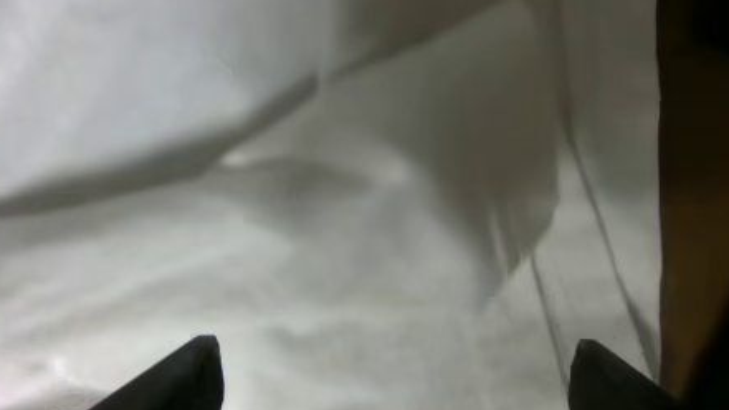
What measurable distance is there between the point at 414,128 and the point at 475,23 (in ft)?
0.087

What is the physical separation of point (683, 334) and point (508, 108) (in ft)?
0.241

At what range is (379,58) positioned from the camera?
0.120 m

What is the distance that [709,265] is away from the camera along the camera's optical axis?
0.123 metres

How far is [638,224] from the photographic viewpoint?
0.123 metres

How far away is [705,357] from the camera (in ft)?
0.432

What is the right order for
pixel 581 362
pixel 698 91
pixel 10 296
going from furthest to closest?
pixel 10 296, pixel 698 91, pixel 581 362

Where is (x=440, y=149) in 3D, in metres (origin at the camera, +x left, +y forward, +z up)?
(-0.018, 0.124, 0.013)

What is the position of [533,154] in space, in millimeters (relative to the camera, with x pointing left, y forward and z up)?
(-39, 122, 12)

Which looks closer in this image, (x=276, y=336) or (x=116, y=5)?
(x=116, y=5)

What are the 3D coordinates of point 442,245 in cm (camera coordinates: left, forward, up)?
(-1.9, 13.2, -1.0)

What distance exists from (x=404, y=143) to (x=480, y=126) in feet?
0.059

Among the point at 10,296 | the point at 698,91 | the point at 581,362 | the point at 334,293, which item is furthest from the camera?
the point at 10,296

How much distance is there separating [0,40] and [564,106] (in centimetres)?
13.7

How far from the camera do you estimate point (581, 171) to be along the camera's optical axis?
0.121 m

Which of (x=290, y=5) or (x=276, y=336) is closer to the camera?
(x=290, y=5)

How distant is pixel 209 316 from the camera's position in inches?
6.02

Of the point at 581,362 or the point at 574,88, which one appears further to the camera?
the point at 574,88

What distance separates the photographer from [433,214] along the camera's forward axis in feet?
0.422

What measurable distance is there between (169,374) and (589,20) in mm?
103

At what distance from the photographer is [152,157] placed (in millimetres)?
139

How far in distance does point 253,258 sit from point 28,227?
6.5cm

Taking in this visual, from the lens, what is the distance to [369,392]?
153 mm
